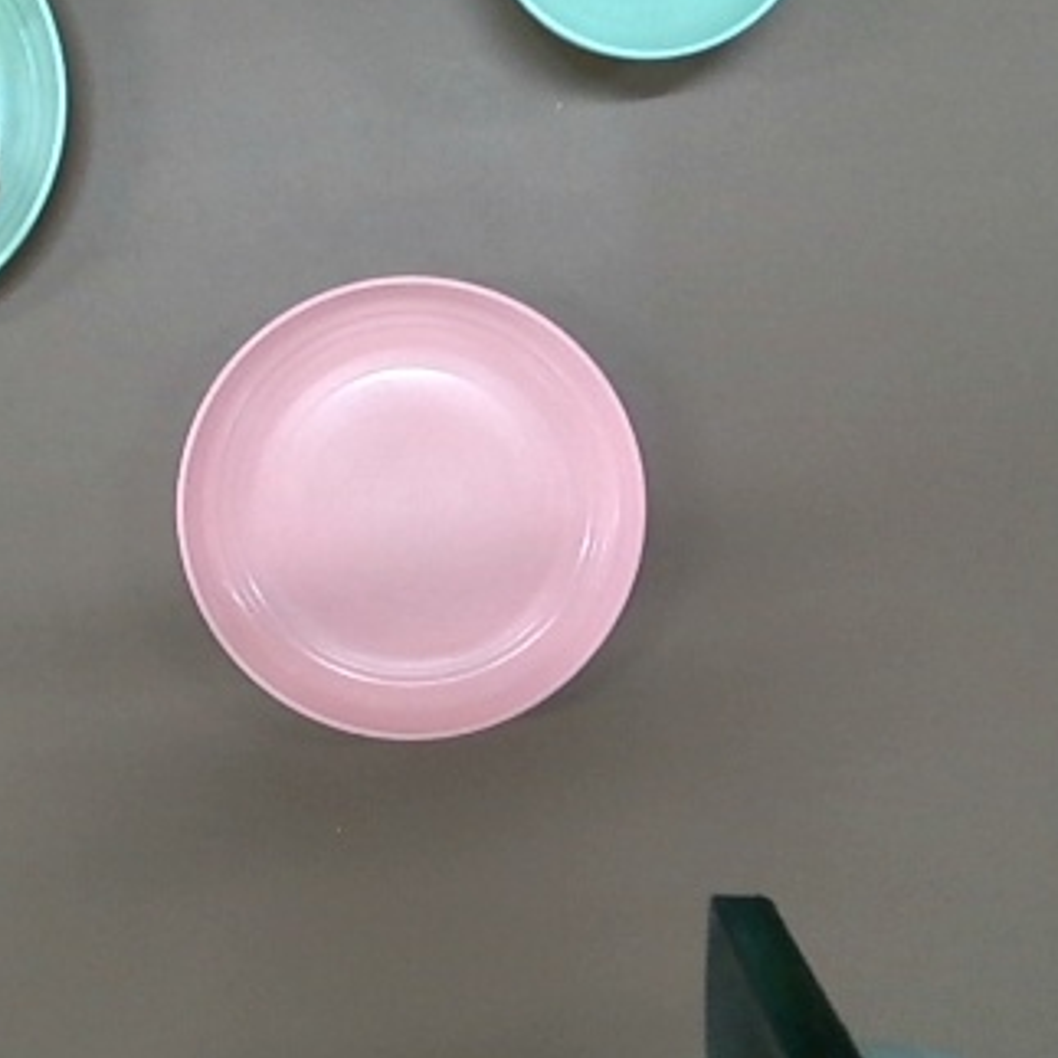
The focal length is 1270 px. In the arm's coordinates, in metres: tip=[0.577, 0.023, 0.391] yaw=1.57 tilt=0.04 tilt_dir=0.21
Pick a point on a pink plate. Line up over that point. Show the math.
Pink plate: at (411, 466)
Going straight down, the gripper lands at: (386, 475)
Offset right in the image ≈ 0.011 m
Offset up in the image ≈ 0.004 m
Image right, in the arm's axes = (cos(yaw), sin(yaw)) = (cos(1.57), sin(1.57)) = (0.001, 1.000)
Image up, in the arm's axes = (-sin(yaw), cos(yaw)) = (-1.000, 0.001)
Move = offset right × image right + offset up × image up = 0.011 × (0.001, 1.000) + 0.004 × (-1.000, 0.001) = (-0.004, 0.011) m
New position = tip + move = (0.577, 0.023) + (-0.004, 0.011) = (0.573, 0.034) m
Distance to move = √((-0.004)² + 0.011²) = 0.012 m
Lined up before the move (within 0.02 m)? 0.012 < 0.02, so yes
